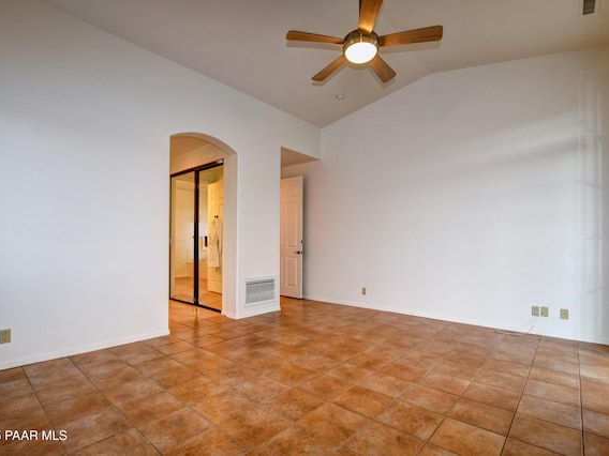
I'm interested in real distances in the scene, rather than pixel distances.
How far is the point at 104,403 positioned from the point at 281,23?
390cm

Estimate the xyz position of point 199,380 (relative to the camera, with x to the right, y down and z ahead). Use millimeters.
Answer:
(-880, 1287, 2708)

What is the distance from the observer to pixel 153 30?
348cm

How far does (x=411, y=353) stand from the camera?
337 centimetres

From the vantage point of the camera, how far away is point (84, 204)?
3342mm

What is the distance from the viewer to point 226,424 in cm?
206

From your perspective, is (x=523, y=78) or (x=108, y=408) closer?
(x=108, y=408)

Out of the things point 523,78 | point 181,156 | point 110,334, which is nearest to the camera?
point 110,334

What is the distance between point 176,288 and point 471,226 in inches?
247

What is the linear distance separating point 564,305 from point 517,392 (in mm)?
2024

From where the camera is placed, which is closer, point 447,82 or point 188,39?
point 188,39

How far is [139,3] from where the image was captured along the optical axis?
310cm

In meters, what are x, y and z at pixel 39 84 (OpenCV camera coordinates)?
(-2.55, -1.38, 3.09)

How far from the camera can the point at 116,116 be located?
3.58m

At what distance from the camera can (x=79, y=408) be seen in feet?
7.39

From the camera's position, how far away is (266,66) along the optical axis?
14.0ft

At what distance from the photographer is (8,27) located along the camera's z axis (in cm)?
293

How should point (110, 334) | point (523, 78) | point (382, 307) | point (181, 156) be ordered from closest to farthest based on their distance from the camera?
point (110, 334) < point (523, 78) < point (382, 307) < point (181, 156)

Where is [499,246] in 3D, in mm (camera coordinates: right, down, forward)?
(2628, 253, 4327)

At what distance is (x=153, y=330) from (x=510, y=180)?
4923mm

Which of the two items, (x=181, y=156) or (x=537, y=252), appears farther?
(x=181, y=156)

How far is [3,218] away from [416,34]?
13.2 feet

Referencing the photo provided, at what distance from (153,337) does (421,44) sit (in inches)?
191
